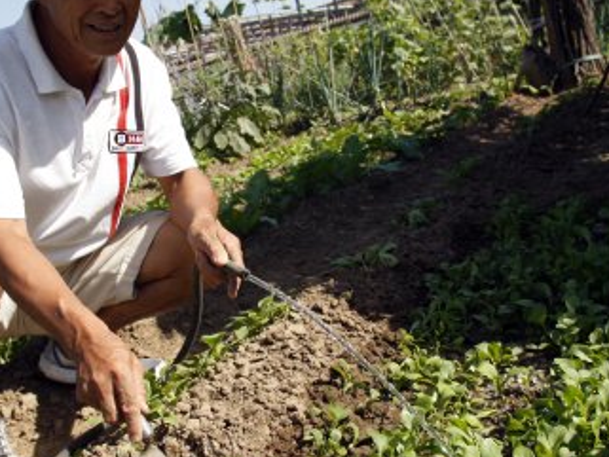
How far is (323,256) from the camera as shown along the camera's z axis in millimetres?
3774

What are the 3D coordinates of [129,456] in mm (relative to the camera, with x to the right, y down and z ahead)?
(-491, 641, 2444)

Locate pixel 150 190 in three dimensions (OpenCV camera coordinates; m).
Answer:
(-1.08, -0.27, 6.09)

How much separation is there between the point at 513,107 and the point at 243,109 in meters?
2.61

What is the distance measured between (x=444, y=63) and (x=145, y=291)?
4.93 meters

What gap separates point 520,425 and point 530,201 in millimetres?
1704

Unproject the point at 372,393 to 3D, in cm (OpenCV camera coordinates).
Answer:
(21, 50, 270)

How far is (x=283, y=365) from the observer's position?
2829mm

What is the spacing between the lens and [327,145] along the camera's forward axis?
5.85 metres

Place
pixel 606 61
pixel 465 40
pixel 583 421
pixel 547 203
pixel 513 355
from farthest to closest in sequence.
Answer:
pixel 465 40
pixel 606 61
pixel 547 203
pixel 513 355
pixel 583 421

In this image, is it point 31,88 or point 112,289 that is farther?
point 112,289

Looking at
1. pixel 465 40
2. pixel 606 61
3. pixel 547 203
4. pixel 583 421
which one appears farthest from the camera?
pixel 465 40

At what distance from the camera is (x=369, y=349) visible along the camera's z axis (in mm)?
2983

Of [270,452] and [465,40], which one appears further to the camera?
[465,40]

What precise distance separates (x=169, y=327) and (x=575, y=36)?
3.65 metres

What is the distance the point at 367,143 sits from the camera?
5263mm

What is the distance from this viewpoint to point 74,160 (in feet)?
9.06

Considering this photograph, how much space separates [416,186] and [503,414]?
6.89ft

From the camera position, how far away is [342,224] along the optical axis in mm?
4185

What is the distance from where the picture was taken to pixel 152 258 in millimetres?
3083

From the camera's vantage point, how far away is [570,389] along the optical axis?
2375 millimetres

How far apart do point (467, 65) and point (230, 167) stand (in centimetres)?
213
